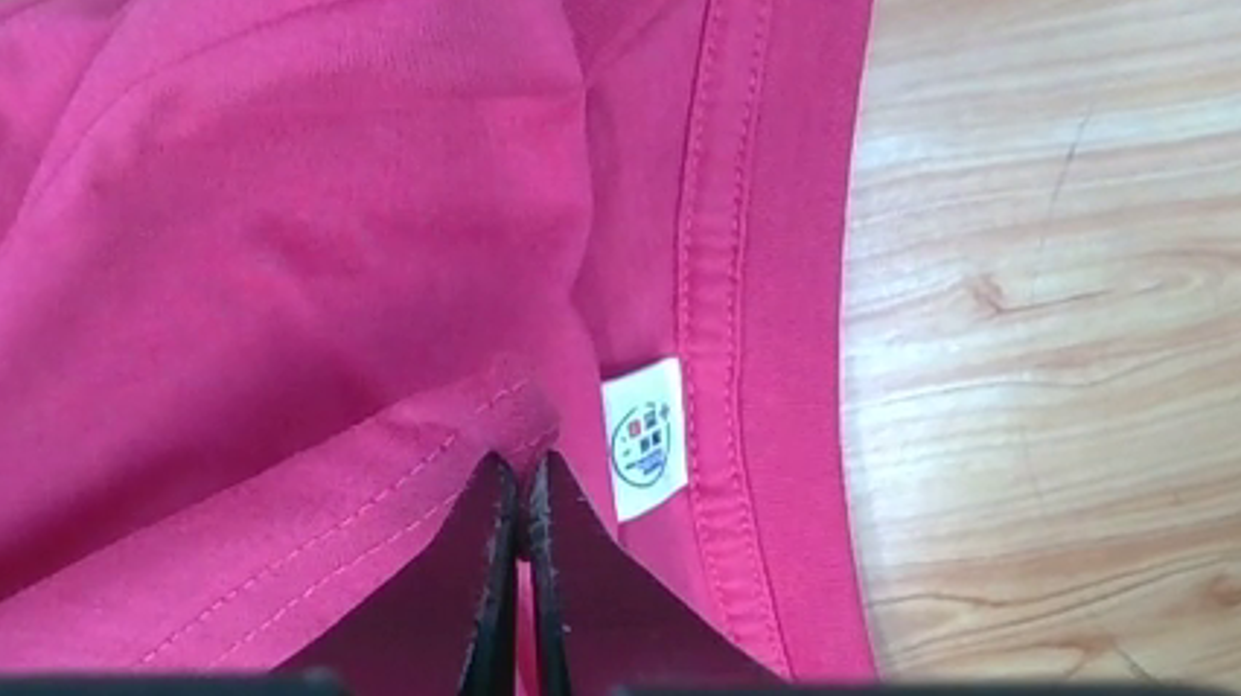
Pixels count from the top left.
Where in the image do you see the small white label, and how far from the camera (in inches)?
645,435, 8.1 inches

